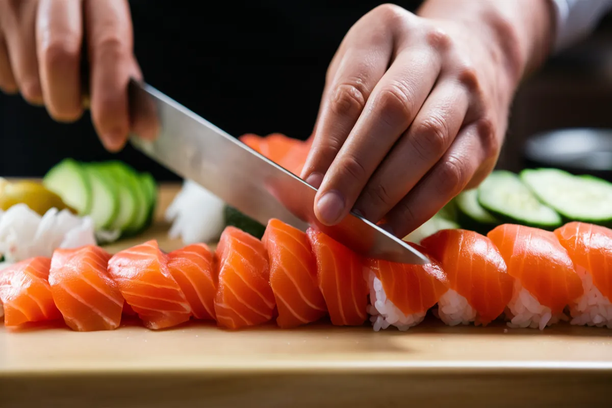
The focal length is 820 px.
### Which has the lower depth value, the salmon slice seen at (292, 276) or the cucumber slice seen at (515, 202)?
The salmon slice.

### Tell me how long the cucumber slice seen at (515, 202) is, end to end.
About 5.4 cm.

### Estimate the true distance between the salmon slice seen at (292, 276) and the kitchen knife seen at (249, 176).
About 6.5 cm.

### So how far away from us is the kitchen knife seen at (249, 176) in this picture?
About 43.8 cm.

### What size is the salmon slice seen at (292, 276) along its longest edge?
About 5.3 cm.

